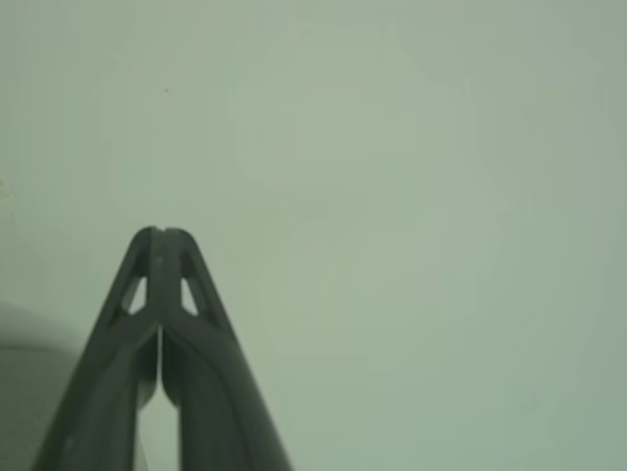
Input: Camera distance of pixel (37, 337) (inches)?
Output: ~27.4 in
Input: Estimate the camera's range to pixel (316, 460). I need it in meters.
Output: ~0.922 m
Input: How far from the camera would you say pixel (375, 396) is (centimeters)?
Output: ~85.8 cm
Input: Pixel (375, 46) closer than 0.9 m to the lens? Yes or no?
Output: Yes
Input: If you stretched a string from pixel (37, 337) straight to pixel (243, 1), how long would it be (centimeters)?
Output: ~52.0 cm
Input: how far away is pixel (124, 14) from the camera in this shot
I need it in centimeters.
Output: ~49.8 cm
